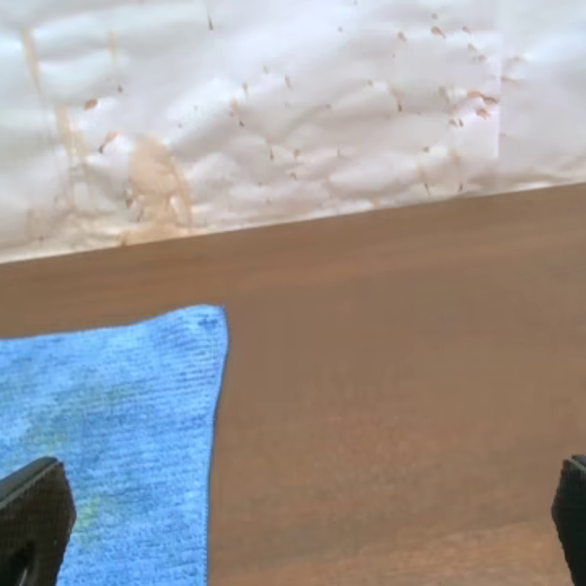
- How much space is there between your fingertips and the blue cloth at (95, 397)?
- 327 millimetres.
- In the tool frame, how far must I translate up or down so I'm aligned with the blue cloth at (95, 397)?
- Down: 165 millimetres.
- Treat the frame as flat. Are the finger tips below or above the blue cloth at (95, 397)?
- Below.
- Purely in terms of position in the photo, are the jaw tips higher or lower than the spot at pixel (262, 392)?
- Lower.
